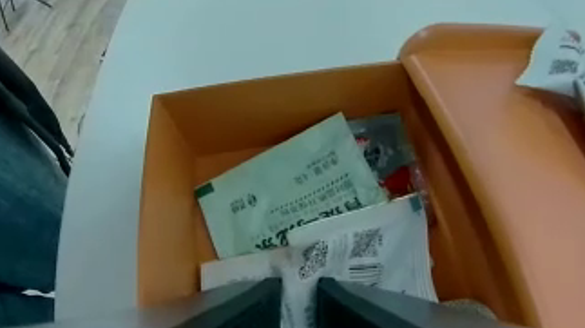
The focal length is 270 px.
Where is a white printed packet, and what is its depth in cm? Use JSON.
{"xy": [553, 73], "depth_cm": 9.1}
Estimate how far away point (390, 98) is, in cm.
14.0
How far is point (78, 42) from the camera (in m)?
1.44
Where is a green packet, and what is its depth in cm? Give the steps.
Position in the image: (316, 176)
Opposite edges: (210, 233), (362, 156)
Size in the image = √((362 - 210)² + (233 - 156)²) = 170 px
Physical size ≈ 8.6 cm
Distance from the camera = focal length · physical size / size in the image = 270 · 8.6 / 170 = 13.7 cm
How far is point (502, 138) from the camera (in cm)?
9.3
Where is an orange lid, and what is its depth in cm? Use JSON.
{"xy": [520, 135], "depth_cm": 9.4}
